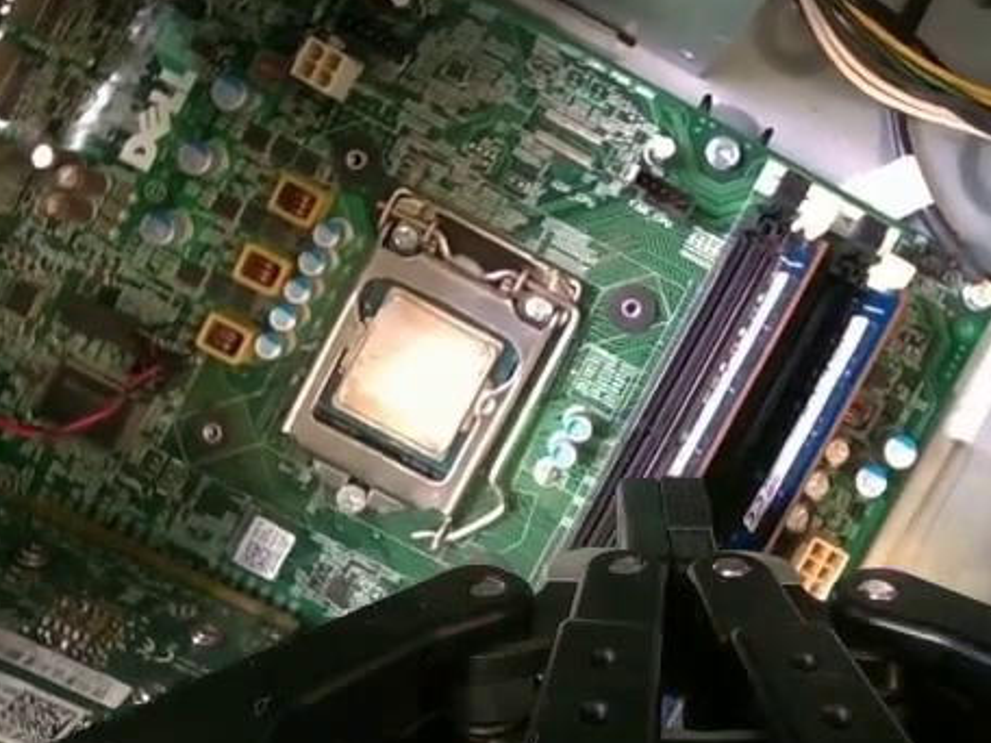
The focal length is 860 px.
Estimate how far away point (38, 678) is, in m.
0.154
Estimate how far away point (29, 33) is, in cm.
20.2
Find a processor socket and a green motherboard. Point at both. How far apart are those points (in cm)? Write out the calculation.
Processor socket: at (448, 344), depth ≈ 20.3 cm
Green motherboard: at (309, 148), depth ≈ 20.5 cm
Gap in the image plane ≈ 5.7 cm
Depth gap = 20.5 − 20.3 = 0.2 cm
Straight-line distance = √(gap in the image plane² + depth gap²) = √(5.7² + 0.2²) = 5.7 cm
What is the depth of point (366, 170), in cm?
20.5
